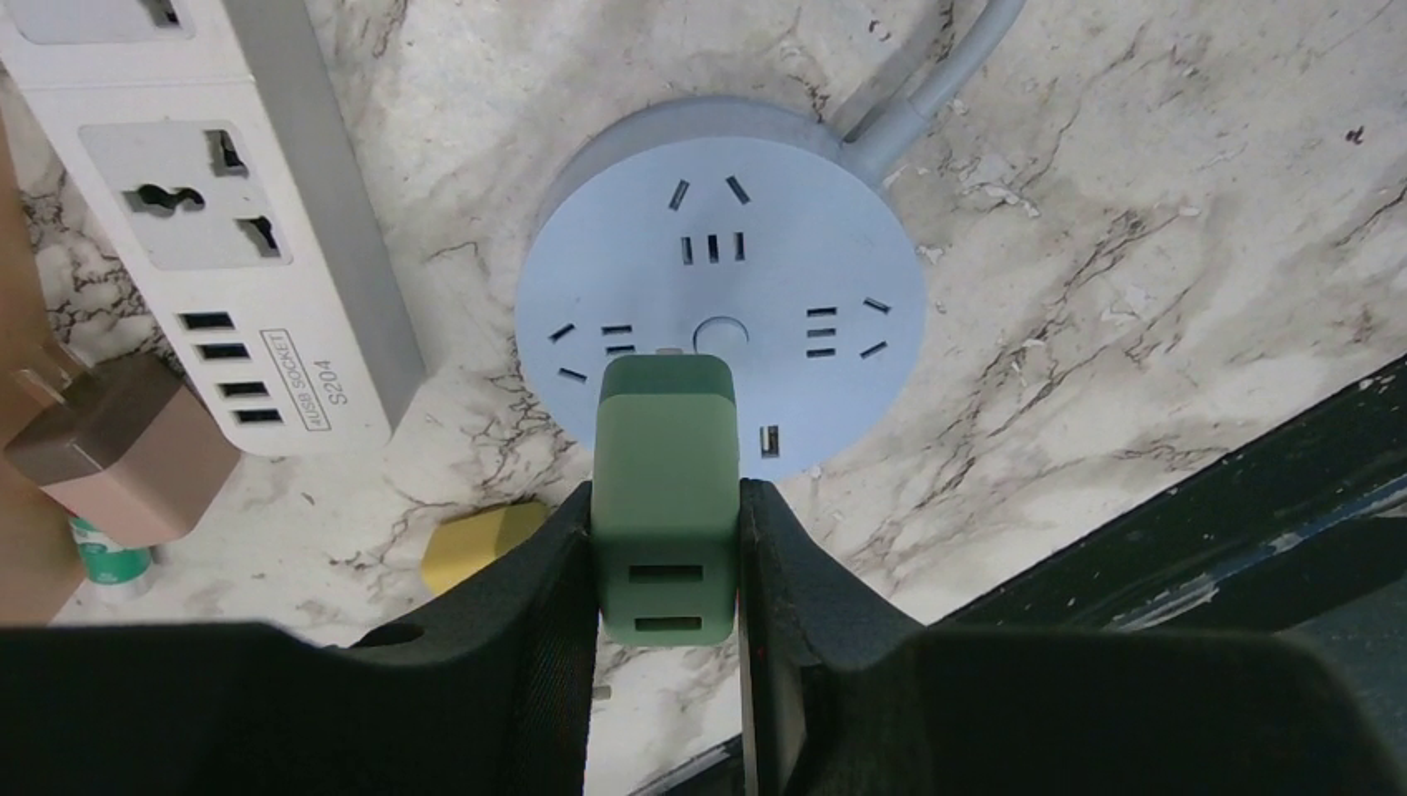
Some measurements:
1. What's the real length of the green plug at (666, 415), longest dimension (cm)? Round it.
Around 6 centimeters.
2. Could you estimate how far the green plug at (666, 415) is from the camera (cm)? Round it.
Around 13 centimeters.
